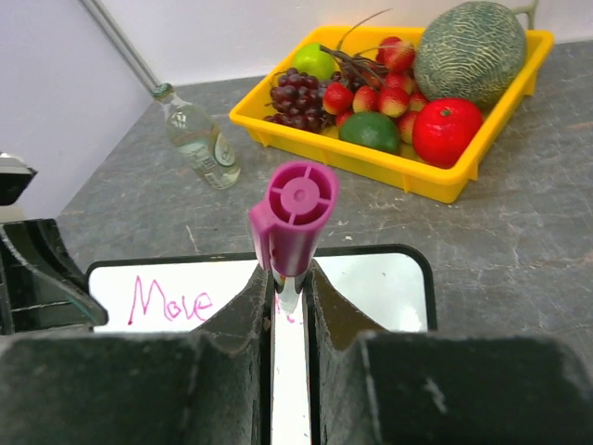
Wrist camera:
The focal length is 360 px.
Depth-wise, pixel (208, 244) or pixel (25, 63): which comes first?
pixel (208, 244)
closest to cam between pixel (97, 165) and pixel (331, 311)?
pixel (331, 311)
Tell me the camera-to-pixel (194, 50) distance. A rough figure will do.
79cm
